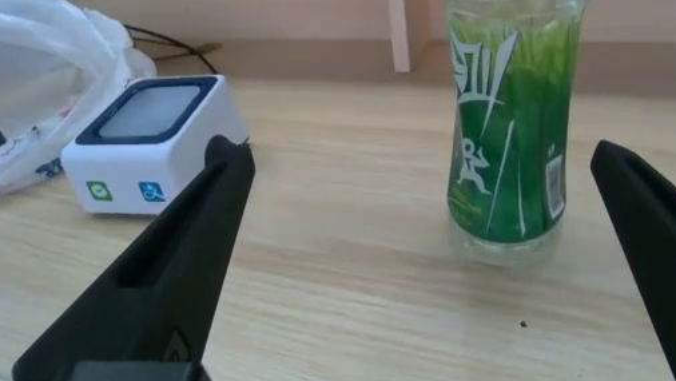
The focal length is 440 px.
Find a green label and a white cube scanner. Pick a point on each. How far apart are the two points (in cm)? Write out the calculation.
Green label: pixel (513, 95), depth ≈ 20.3 cm
White cube scanner: pixel (146, 142), depth ≈ 31.5 cm
Gap across the image ≈ 23.5 cm
Depth gap = 31.5 - 20.3 = 11.2 cm
Distance = √(gap across the image² + depth gap²) = √(23.5² + 11.2²) = 26.0 cm
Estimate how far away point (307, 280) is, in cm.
27.4
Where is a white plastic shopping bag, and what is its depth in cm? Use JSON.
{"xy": [28, 82], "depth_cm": 53.5}
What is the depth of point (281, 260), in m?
0.290
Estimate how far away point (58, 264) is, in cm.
31.1
